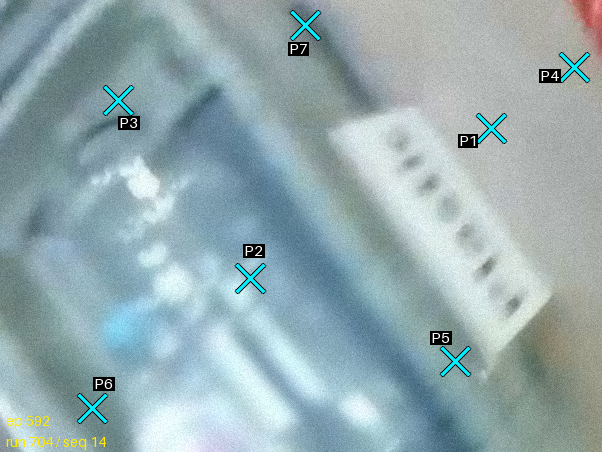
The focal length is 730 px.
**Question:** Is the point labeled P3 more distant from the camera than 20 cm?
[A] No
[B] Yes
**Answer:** [B]

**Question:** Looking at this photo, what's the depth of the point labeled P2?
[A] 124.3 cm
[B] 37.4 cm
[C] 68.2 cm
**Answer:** [B]

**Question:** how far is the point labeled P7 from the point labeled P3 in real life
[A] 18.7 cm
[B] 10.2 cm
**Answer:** [B]

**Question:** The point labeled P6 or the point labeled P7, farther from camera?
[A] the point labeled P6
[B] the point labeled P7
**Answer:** [A]

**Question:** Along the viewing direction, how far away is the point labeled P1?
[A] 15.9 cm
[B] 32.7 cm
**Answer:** [B]

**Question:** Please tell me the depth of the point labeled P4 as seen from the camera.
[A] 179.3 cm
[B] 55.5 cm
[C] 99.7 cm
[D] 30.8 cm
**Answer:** [D]

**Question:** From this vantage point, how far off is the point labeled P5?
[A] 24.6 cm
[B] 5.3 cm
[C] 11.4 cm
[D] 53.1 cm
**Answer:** [A]

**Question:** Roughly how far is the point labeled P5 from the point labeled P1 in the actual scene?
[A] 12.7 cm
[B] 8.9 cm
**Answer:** [A]

